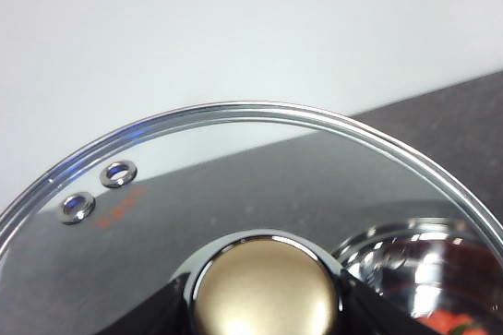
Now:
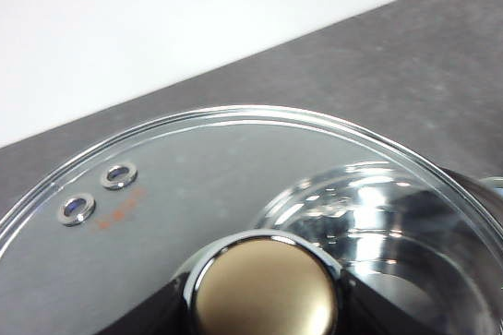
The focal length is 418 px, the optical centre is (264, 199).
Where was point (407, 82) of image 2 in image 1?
[461, 157]
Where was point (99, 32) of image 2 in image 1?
[188, 102]
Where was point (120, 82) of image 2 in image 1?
[199, 144]
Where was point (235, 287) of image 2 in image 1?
moved
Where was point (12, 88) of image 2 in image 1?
hidden
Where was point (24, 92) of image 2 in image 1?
hidden
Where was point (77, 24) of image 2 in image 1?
[171, 95]
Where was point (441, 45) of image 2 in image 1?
[494, 126]
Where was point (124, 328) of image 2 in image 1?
on the gripper
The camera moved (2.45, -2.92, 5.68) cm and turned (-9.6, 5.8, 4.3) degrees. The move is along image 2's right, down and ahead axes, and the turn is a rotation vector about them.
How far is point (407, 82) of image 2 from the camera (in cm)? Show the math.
Same point in image 1: (461, 157)
Lens distortion: small
Without the rotation = (461, 157) rotated by (9.6, -5.8, -4.3) degrees = (411, 74)
Parallax in y = 74 - 82 = -8 px, too small to triangulate
Estimated depth: about 68.7 cm
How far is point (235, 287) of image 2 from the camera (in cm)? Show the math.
Same point in image 1: it moved, so can't triangulate
Estimated depth: about 10.6 cm
